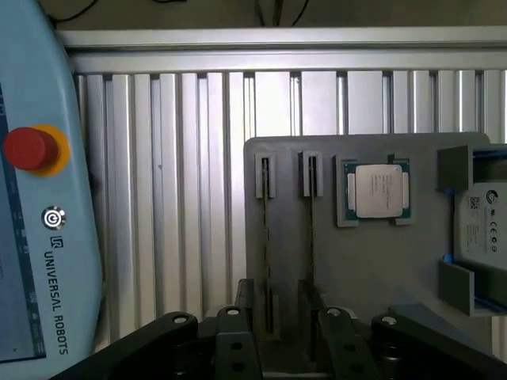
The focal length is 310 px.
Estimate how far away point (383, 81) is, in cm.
27.0
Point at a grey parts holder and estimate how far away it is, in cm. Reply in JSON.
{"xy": [375, 265], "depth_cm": 26.0}
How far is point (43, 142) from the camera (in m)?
0.205
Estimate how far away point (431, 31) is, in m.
0.265
